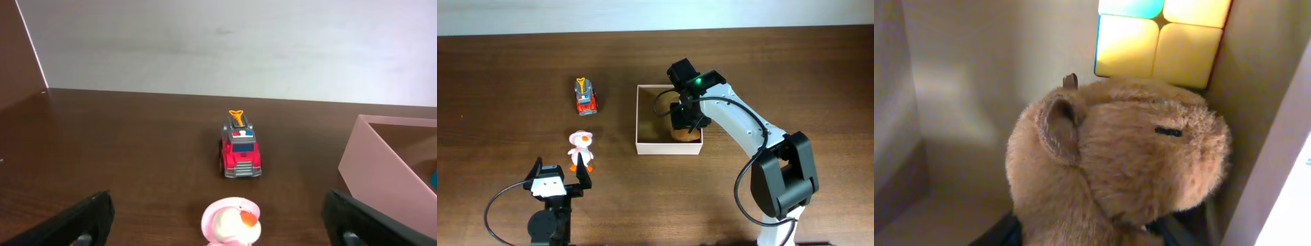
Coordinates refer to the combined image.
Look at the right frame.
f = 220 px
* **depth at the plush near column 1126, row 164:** 6.8 centimeters.
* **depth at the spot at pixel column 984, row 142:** 17.3 centimeters.
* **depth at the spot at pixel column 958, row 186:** 18.8 centimeters.
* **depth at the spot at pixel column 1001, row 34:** 14.5 centimeters.
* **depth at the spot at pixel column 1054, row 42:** 14.4 centimeters.
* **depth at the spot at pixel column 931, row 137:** 17.5 centimeters.
